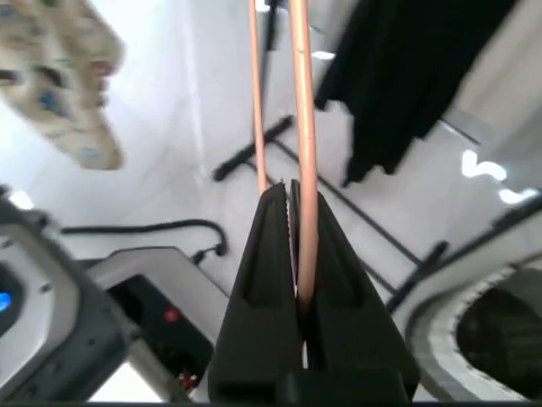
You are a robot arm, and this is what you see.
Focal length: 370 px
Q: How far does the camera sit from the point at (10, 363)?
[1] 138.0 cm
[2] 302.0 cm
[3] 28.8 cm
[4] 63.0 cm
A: [3]
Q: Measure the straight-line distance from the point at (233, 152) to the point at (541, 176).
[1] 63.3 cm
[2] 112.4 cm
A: [2]
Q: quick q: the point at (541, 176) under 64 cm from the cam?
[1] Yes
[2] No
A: [2]
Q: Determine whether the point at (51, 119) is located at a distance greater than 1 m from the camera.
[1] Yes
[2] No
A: [2]
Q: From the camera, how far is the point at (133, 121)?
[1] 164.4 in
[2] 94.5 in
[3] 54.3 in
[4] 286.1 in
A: [3]
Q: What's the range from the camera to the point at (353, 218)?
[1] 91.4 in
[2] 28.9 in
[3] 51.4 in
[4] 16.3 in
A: [3]
